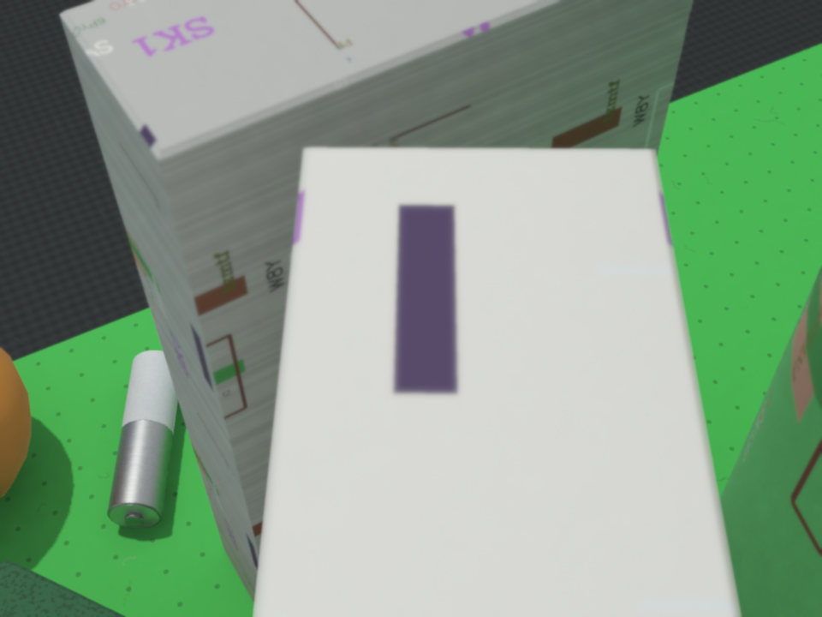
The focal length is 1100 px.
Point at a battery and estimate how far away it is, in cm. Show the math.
Pixel: (144, 444)
Opposite edges: (120, 435), (171, 443)
Size in the image = sqrt((171 - 120)^2 + (443 - 435)^2) = 52 px
Real size: about 1.4 cm
Depth = focal length * real size / size in the image = 1100 * 1.4 / 52 = 29.6 cm
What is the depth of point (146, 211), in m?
0.17
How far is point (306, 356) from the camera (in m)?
0.11
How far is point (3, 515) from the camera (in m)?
0.30
